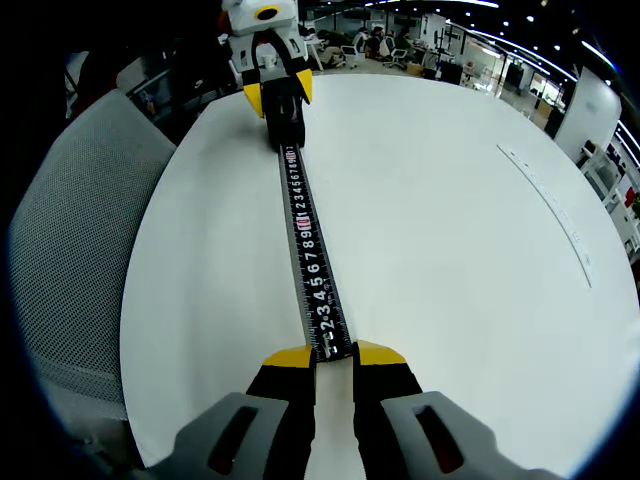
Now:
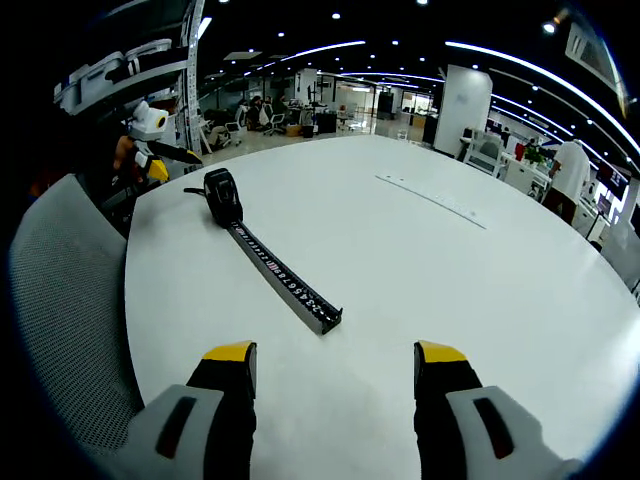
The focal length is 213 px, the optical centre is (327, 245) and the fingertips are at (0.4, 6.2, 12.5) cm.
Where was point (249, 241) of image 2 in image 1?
[293, 174]
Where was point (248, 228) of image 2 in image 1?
[303, 158]
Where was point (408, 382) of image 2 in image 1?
out of view
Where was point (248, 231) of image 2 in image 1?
[301, 161]
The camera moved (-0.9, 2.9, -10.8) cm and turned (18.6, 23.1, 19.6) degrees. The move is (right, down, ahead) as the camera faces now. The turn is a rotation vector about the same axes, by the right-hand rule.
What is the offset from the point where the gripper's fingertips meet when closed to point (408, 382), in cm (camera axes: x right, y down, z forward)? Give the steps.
Same point in image 1: out of view, so can't triangulate
Estimated depth: about 15.2 cm
Right of the camera: about 7.3 cm
Down from the camera: about 12.3 cm
Offset = (right, down, depth) - fingertips = (7.3, 12.3, 15.2) - (0.4, 6.2, 12.5) = (6.9, 6.1, 2.7) cm
Would the fingertips close on that exact spot? no
